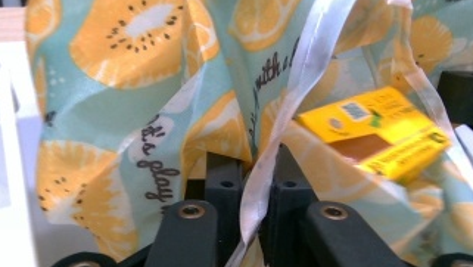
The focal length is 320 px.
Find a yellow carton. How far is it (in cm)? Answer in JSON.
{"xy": [373, 126], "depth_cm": 11.6}
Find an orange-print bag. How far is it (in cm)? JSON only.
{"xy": [173, 47], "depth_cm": 10.3}
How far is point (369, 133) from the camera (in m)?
0.113
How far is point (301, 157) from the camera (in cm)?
10.8
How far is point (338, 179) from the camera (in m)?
0.104
